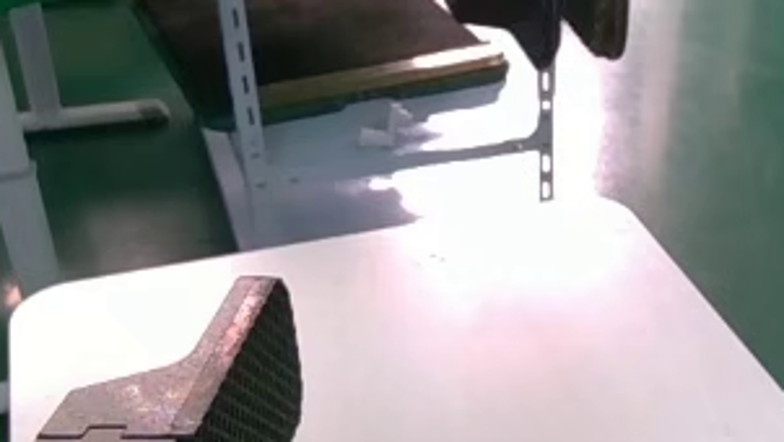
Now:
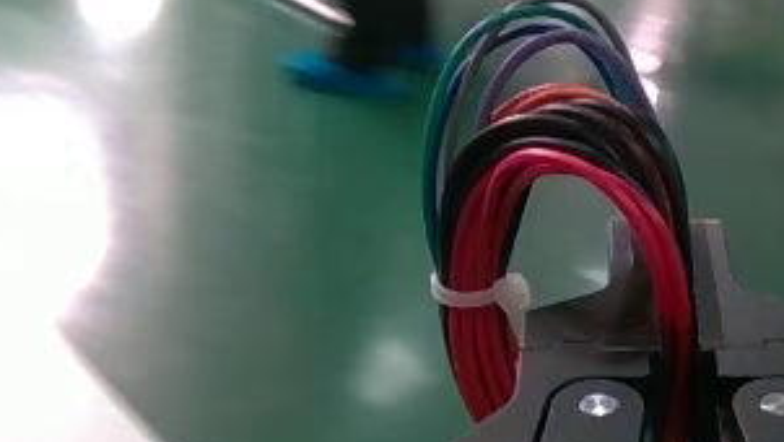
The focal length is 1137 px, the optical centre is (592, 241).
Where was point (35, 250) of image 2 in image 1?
[573, 161]
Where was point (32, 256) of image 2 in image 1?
[571, 166]
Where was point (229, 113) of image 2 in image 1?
[751, 47]
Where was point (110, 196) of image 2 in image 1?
[641, 119]
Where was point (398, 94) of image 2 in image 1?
out of view
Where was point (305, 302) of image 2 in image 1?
out of view
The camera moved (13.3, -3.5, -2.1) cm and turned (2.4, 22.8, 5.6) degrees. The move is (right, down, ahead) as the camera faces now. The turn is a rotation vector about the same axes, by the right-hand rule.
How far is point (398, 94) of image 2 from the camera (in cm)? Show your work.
Same point in image 1: out of view, so can't triangulate
Depth ≈ 334.3 cm
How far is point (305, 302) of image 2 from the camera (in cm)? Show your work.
Same point in image 1: out of view, so can't triangulate
Depth ≈ 231.1 cm
